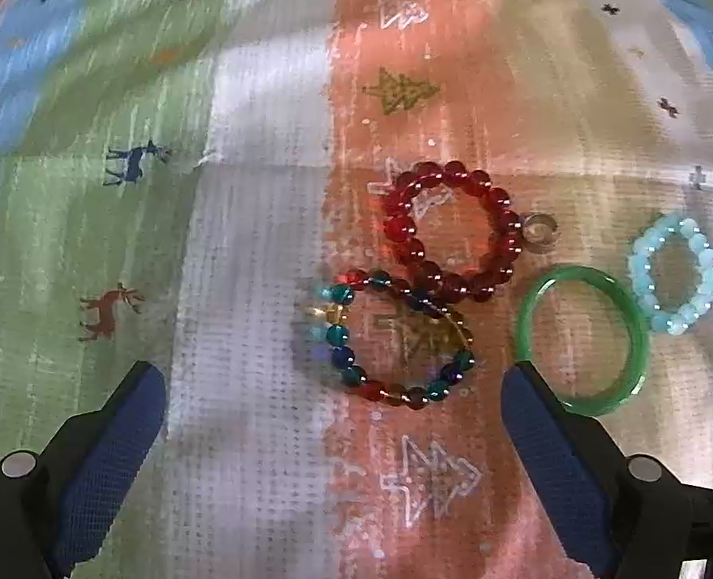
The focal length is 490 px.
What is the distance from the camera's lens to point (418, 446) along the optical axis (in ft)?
0.627

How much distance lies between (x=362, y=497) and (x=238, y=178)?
0.157 meters

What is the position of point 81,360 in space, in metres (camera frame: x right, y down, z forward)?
(-0.120, 0.034, 0.189)

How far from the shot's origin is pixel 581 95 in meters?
0.267

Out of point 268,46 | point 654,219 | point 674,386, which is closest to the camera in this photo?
point 674,386

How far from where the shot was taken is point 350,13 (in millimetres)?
278

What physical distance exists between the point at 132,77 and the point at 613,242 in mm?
289

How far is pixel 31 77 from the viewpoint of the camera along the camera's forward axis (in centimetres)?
24.5

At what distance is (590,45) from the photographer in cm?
28.9

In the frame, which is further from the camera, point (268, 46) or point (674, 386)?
point (268, 46)

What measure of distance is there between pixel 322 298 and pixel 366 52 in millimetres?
157

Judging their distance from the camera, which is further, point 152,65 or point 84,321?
point 152,65

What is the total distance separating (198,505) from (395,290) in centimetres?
12.4

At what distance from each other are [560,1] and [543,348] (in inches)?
11.00

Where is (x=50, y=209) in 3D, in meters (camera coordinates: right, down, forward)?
(-0.158, -0.038, 0.213)

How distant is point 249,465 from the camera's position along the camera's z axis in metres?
0.180

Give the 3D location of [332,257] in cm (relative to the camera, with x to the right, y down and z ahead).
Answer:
(-1.1, -1.5, 21.8)

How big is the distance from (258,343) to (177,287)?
4.5 centimetres

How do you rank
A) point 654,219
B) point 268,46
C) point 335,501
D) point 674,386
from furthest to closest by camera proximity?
1. point 268,46
2. point 654,219
3. point 674,386
4. point 335,501

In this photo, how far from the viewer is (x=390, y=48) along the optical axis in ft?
0.885

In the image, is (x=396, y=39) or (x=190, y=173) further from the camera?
(x=396, y=39)

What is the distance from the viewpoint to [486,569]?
17.4cm

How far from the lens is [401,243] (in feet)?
0.729
